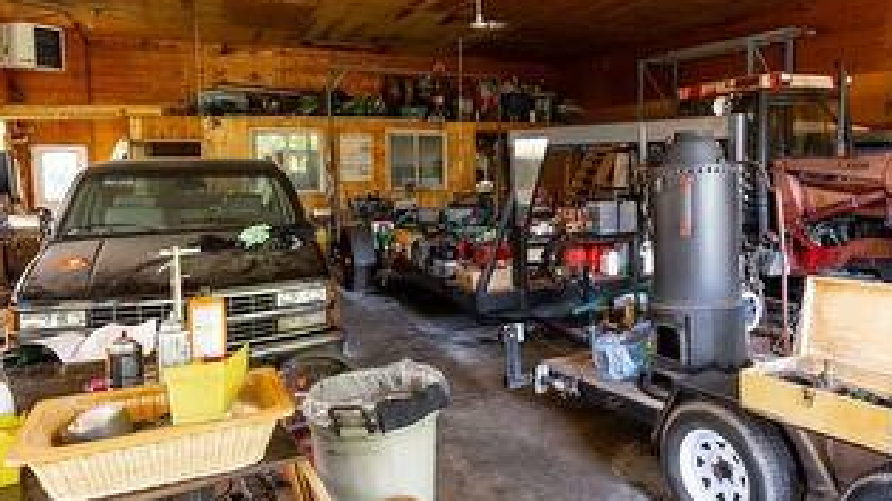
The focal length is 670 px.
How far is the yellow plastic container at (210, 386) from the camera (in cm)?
139.6
